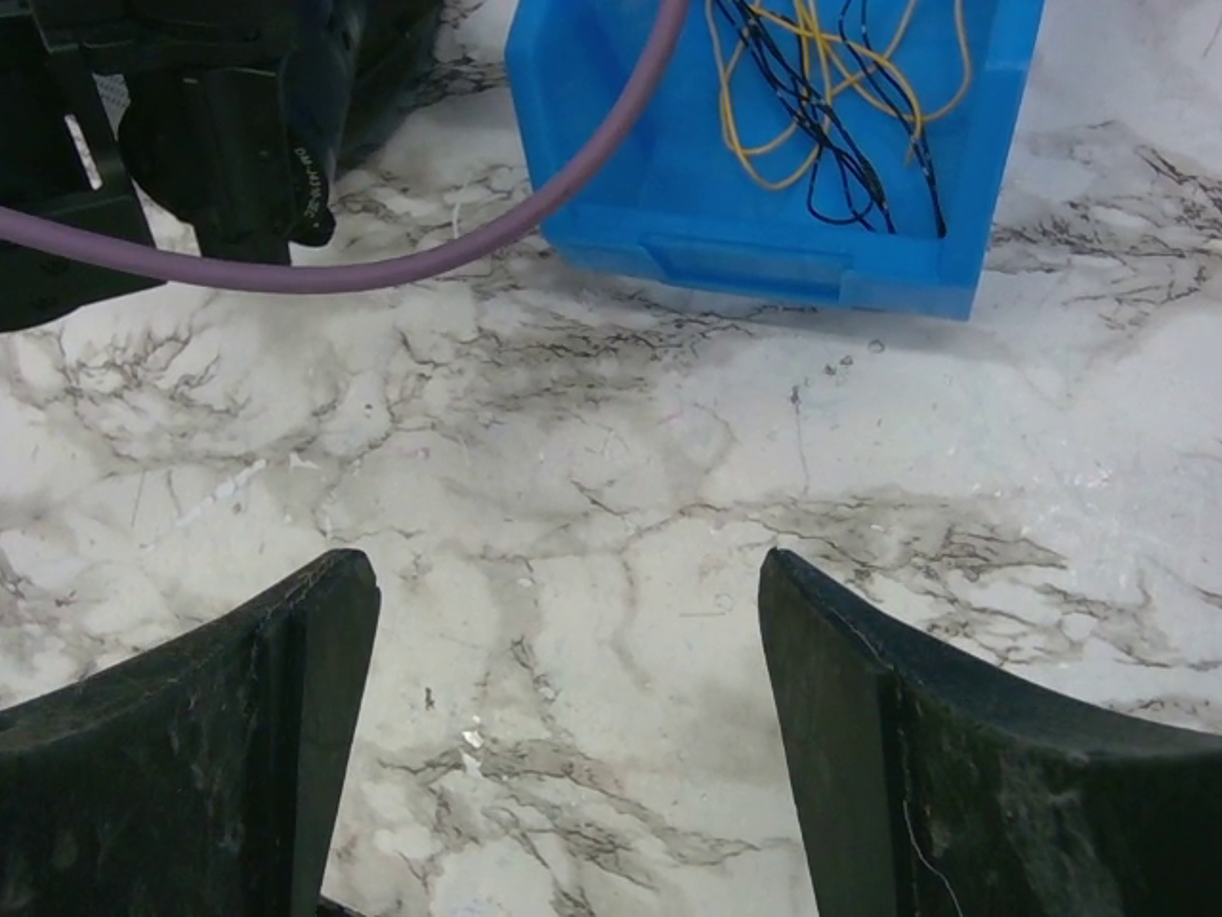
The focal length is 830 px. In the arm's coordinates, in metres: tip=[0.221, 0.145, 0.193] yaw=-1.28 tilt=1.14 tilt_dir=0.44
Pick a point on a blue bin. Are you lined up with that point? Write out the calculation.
Blue bin: at (674, 220)
Spot straight below the gripper: (734, 619)
Error right in the picture ≈ -0.004 m
Error up in the picture ≈ 0.135 m
Picture right, in the arm's axes = (cos(yaw), sin(yaw)) = (cos(-1.28), sin(-1.28)) = (0.287, -0.958)
Picture up, in the arm's axes = (-sin(yaw), cos(yaw)) = (0.958, 0.287)
Move = error right × picture right + error up × picture up = -0.004 × (0.287, -0.958) + 0.135 × (0.958, 0.287) = (0.128, 0.043) m
Target = tip + move = (0.221, 0.145) + (0.128, 0.043) = (0.349, 0.188) m
Length of the move = √(0.128² + 0.043²) = 0.135 m
Lined up (within 0.02 m)? 0.135 ≥ 0.02, so no
